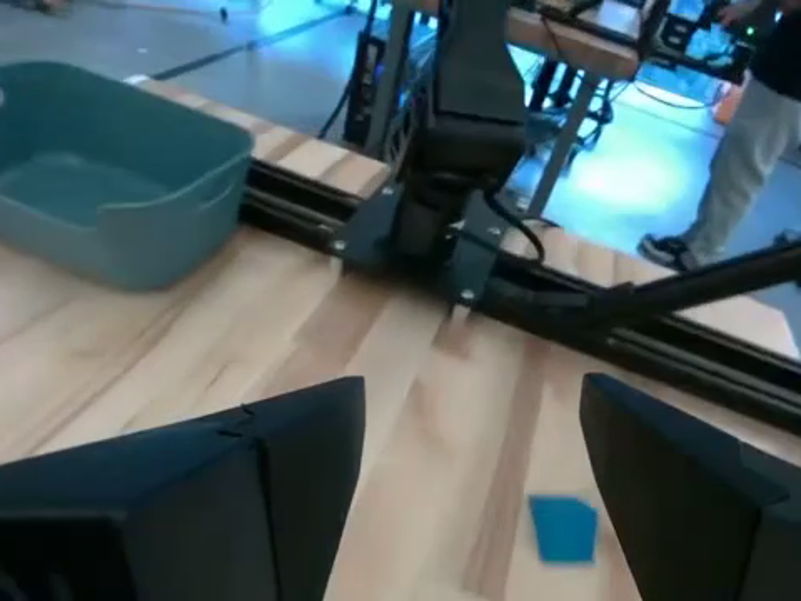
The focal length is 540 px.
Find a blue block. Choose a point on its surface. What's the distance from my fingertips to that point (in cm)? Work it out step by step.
Where the fingertips would meet: at (472, 401), depth ≈ 11.0 cm
Blue block: at (563, 516), depth ≈ 31.0 cm
Forward = object depth − fingertip depth = 31.0 − 11.0 = 20.0 cm
Right of the fingertips ≈ 7.1 cm
Down from the fingertips ≈ 10.2 cm
Straight-line distance = √(forward² + right² + down²) = √(20.0² + 7.1² + 10.2²) = 23.5 cm
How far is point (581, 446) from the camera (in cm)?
35.4
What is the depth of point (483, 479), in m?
0.317
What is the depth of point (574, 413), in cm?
37.6
